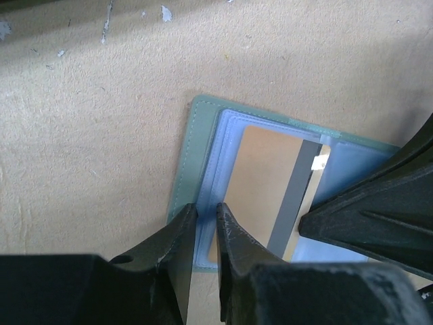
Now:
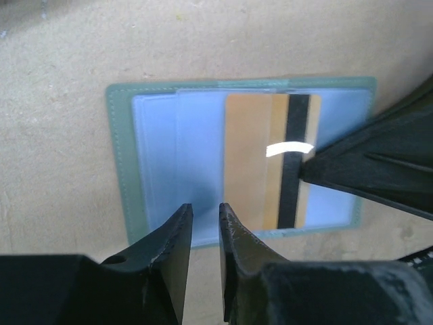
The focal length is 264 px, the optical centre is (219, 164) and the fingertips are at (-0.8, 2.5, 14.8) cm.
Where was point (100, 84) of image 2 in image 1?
[144, 110]
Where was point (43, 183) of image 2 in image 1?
[71, 203]
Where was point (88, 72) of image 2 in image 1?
[136, 97]
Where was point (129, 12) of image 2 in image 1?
[183, 46]
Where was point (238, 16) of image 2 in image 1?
[278, 62]
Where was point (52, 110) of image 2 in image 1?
[93, 130]
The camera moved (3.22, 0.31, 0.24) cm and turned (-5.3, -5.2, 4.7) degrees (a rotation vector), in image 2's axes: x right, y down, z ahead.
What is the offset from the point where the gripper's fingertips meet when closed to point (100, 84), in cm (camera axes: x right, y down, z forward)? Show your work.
In image 1: (144, 110)
Lens distortion: small
Corrected for the turn = (144, 110) rotated by (5.3, 5.2, -4.7) degrees = (163, 91)
Disparity in x = 163 - 100 = 63 px
Pixels from centre = 163 - 219 = -56 px
Depth = (focal length · move right - pixels from centre · move ahead) / disparity = (264 · 3.22 - (-56) · 0.24) / 63 = (850.08 - (-13.44)) / 63 = 863.52 / 63 = 13.7 cm
Right of the camera = (x - centre x) · depth / focal length = (100 - 219) · 13.7 / 264 = -6.2 cm
Down from the camera = (y - centre y) · depth / focal length = (84 - 164) · 13.7 / 264 = -4.2 cm
From the fingertips = (right, down, depth) - fingertips = (-6.2, -4.2, 13.7) - (-0.8, 2.5, 14.8) = (-5.4, -6.7, -1.1) cm
Between the fingers? no
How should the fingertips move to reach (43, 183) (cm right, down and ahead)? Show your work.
In image 1: (71, 203)
Lens distortion: small
Corrected for the turn = (71, 203) rotated by (5.3, 5.2, -4.7) degrees = (105, 188)
Disparity in x = 105 - 43 = 62 px
Pixels from centre = 105 - 219 = -114 px
Depth = (focal length · move right - pixels from centre · move ahead) / disparity = (264 · 3.22 - (-114) · 0.24) / 62 = (850.08 - (-27.36)) / 62 = 877.44 / 62 = 14.2 cm
Right of the camera = (x - centre x) · depth / focal length = (43 - 219) · 14.2 / 264 = -9.5 cm
Down from the camera = (y - centre y) · depth / focal length = (183 - 164) · 14.2 / 264 = 1.0 cm
From the fingertips = (right, down, depth) - fingertips = (-9.5, 1.0, 14.2) - (-0.8, 2.5, 14.8) = (-8.7, -1.5, -0.6) cm
Between the fingers? no
